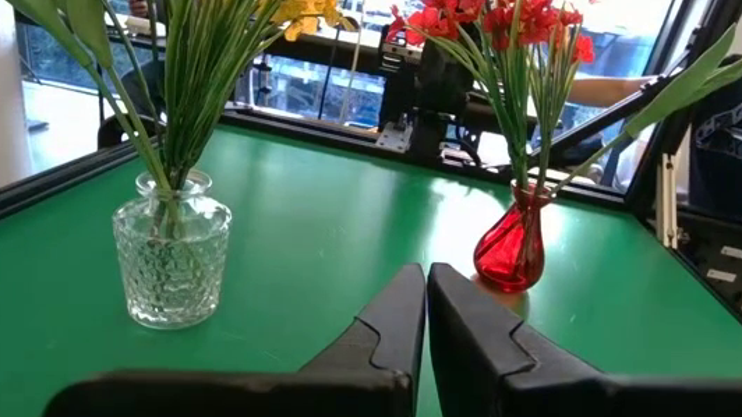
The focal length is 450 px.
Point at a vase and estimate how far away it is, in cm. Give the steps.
Position in the image: (172, 225)
Edges: (117, 249), (226, 249)
Size in the image = 226 - 117 = 109 px
Actual size: about 7.5 cm
Distance = focal length * actual size / size in the image = 450 * 7.5 / 109 = 31.0 cm
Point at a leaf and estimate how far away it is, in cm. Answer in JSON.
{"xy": [84, 2], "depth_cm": 24.6}
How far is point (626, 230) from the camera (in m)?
0.691
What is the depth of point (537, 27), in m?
0.392
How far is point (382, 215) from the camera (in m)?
0.573
